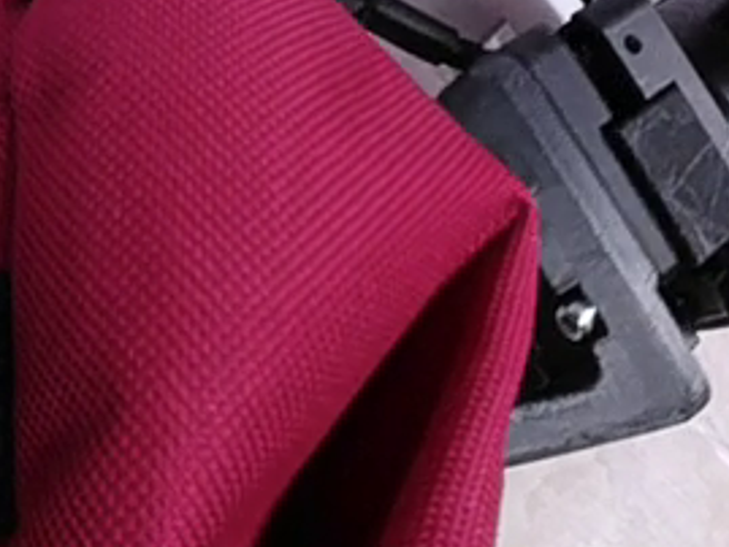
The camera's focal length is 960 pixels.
Depth-wise, of the surface at (60, 88) and the surface at (613, 266), the nearer is the surface at (60, 88).
The surface at (437, 277) and the surface at (567, 215) are 6.2 cm apart.
Seen from the camera, the surface at (654, 31) lies at a depth of 15.0 cm.
Of the surface at (567, 215) and the surface at (437, 277), the camera is closer to the surface at (437, 277).
The surface at (481, 166) sits 9.3 cm from the camera.
Measured in 3D, the distance from the surface at (215, 353) to the surface at (613, 266) is 8.6 cm.
